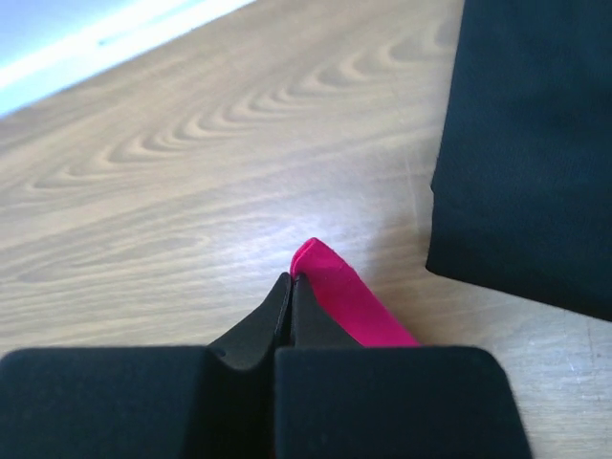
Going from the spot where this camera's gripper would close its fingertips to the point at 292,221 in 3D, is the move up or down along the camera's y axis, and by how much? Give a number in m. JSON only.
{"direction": "up", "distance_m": 0.026}

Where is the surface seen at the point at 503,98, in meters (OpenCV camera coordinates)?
(0.076, -0.052, 0.146)

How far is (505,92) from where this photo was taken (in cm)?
14.5

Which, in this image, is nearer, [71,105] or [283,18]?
[283,18]

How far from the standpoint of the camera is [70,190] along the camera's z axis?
298 millimetres

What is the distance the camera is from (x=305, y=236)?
8.82 inches

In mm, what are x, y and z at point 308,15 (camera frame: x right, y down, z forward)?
(0, -123, 213)

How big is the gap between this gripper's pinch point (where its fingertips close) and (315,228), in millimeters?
76

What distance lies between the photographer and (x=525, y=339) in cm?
18.4

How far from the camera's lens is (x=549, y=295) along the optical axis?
0.148 meters

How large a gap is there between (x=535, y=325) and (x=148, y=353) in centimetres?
19.8

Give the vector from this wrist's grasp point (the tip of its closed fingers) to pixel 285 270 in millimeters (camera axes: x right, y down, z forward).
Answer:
(-8, 4, 82)

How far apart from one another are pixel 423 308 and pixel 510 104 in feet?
0.356

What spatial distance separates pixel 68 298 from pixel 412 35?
321 millimetres

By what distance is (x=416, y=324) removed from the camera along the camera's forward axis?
0.204m

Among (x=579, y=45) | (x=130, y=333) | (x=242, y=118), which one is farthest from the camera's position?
(x=130, y=333)

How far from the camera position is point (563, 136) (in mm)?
137

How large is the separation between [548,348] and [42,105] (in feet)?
1.279

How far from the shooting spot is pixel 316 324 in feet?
0.301

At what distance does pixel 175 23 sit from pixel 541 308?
27.6 centimetres

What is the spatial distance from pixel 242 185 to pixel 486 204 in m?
0.144

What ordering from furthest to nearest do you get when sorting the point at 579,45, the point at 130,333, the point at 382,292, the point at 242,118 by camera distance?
the point at 130,333 → the point at 242,118 → the point at 382,292 → the point at 579,45

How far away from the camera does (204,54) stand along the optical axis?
0.241m

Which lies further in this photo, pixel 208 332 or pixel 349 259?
pixel 208 332

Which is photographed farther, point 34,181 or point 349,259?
point 34,181

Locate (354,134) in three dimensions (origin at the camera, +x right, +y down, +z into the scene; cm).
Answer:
(2.5, -5.4, 20.8)

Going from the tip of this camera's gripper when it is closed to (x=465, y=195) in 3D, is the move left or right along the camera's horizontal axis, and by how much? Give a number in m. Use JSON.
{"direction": "right", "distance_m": 0.072}
